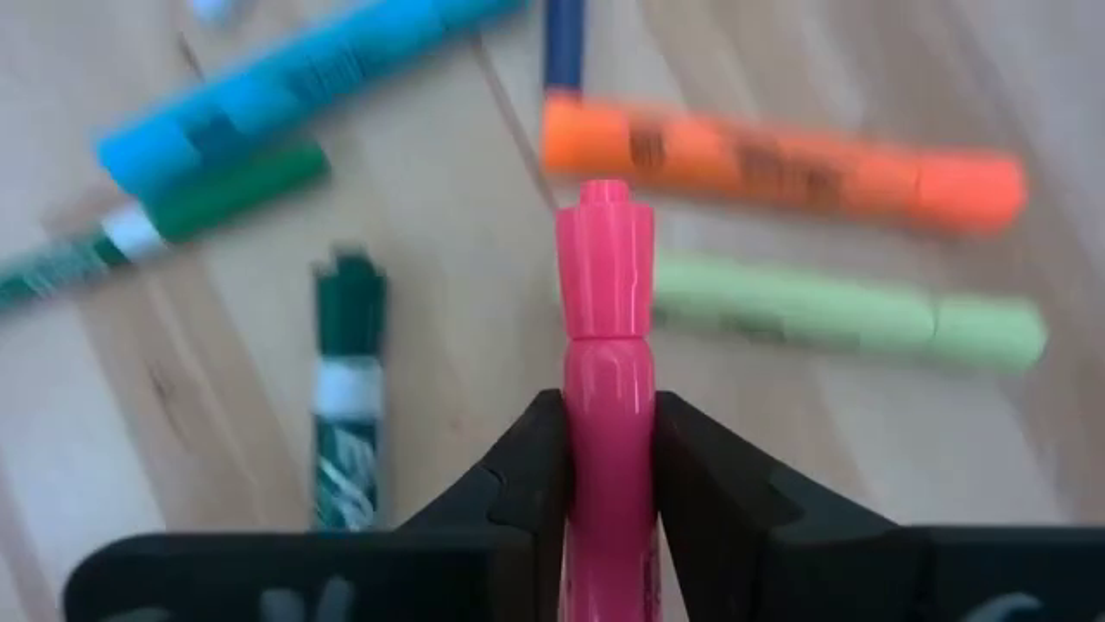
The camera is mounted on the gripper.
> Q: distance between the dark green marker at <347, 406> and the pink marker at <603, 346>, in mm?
Roughly 72mm.
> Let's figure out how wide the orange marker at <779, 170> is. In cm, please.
Roughly 2.0cm.
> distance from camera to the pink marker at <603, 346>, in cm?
Roughly 9.6cm.
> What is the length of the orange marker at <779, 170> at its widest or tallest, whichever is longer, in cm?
Roughly 12.0cm.
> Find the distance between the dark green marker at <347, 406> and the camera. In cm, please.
Roughly 13.5cm.
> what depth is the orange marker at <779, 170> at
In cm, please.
Roughly 13.7cm.
